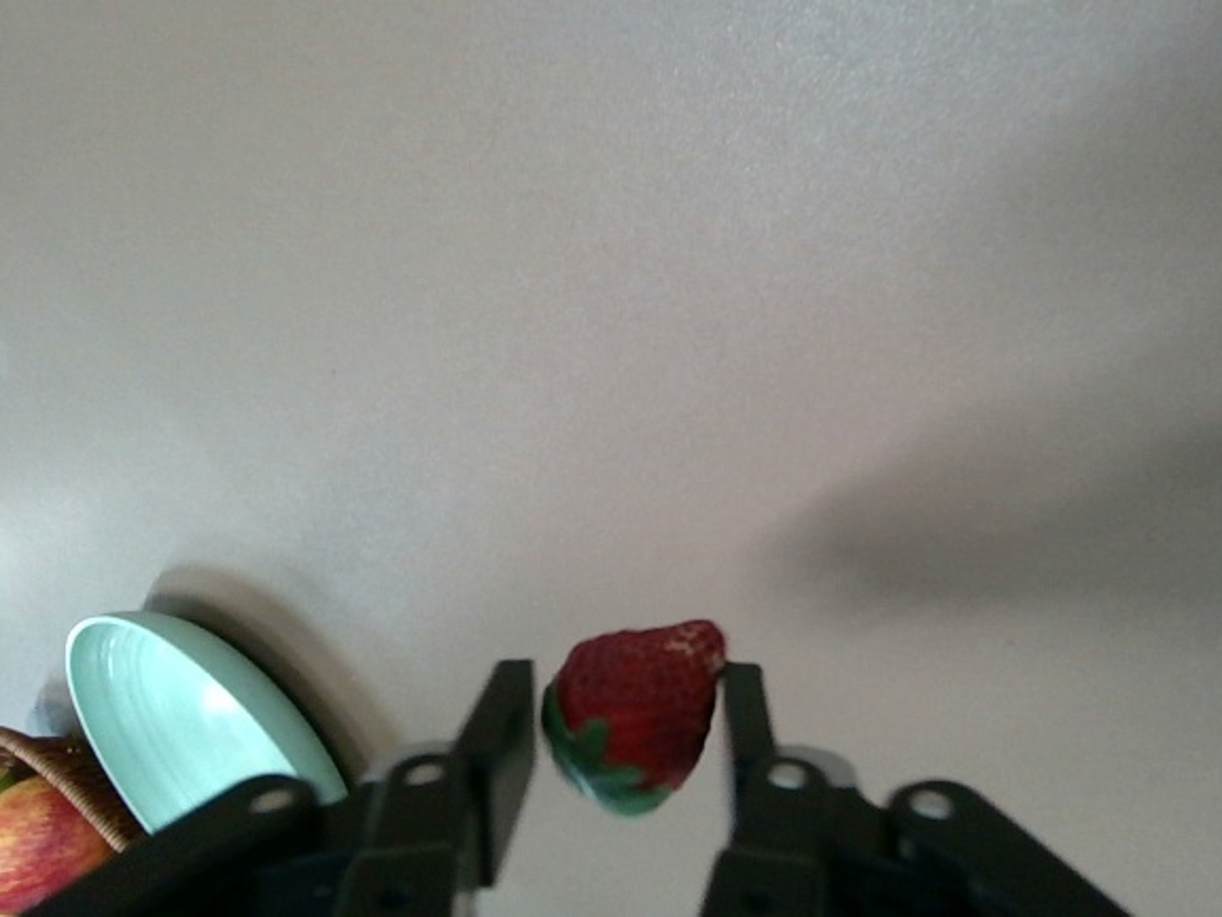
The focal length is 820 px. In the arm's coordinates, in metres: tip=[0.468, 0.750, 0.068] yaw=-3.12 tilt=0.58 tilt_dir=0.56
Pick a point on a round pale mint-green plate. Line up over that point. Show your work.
Round pale mint-green plate: pixel (185, 720)
Spot straight below the gripper: (759, 553)
Offset right in the picture ≈ -0.273 m
Offset up in the picture ≈ -0.157 m
Picture right, in the arm's axes = (cos(yaw), sin(yaw)) = (cos(-3.12), sin(-3.12)) = (-1.000, -0.022)
Picture up, in the arm's axes = (-sin(yaw), cos(yaw)) = (0.022, -1.000)
Move = offset right × picture right + offset up × picture up = -0.273 × (-1.000, -0.022) + (-0.157) × (0.022, -1.000) = (0.270, 0.163) m
New position = tip + move = (0.468, 0.750) + (0.270, 0.163) = (0.738, 0.913) m
Length of the move = √(0.270² + 0.163²) = 0.315 m
Lined up to begin with (within 0.02 m)? 0.315 ≥ 0.02, so no
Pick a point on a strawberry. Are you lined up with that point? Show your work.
Strawberry: pixel (629, 703)
Spot straight below the gripper: (759, 553)
Offset right in the picture ≈ 0.009 m, ignoring height (the point only appears left of the landing spot because of the viewpoint)
Offset up in the picture ≈ 0.018 m, ignoring height (the point only appears below the landing spot because of the viewpoint)
Picture right, in the arm's axes = (cos(yaw), sin(yaw)) = (cos(-3.12), sin(-3.12)) = (-1.000, -0.022)
Picture up, in the arm's axes = (-sin(yaw), cos(yaw)) = (0.022, -1.000)
Move = offset right × picture right + offset up × picture up = 0.009 × (-1.000, -0.022) + 0.018 × (0.022, -1.000) = (-0.009, -0.018) m
New position = tip + move = (0.468, 0.750) + (-0.009, -0.018) = (0.459, 0.732) m
Length of the move = √((-0.009)² + (-0.018)²) = 0.02012 m
Lined up (within 0.02 m)? 0.02012 ≥ 0.02, so no
